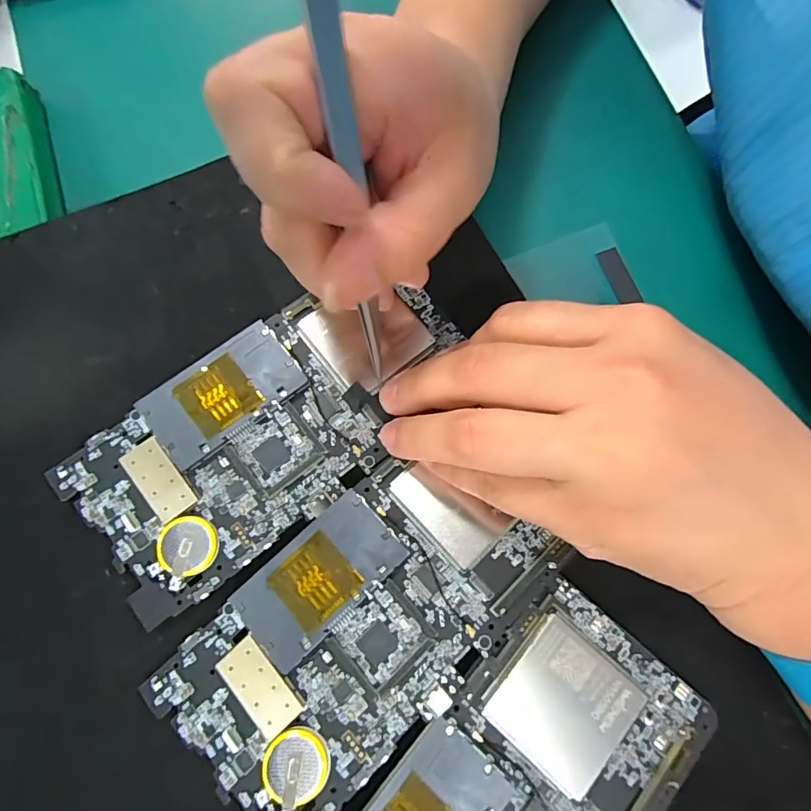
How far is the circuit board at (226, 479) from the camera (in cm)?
18.3
